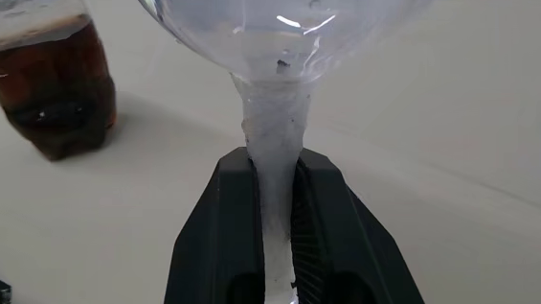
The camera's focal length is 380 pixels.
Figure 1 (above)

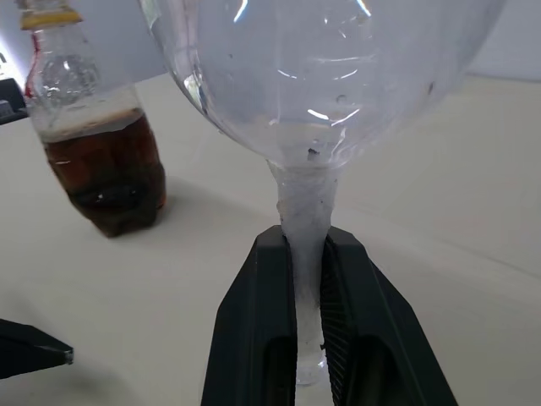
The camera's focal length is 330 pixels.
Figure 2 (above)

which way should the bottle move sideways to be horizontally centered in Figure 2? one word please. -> right
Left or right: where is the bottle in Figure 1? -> left
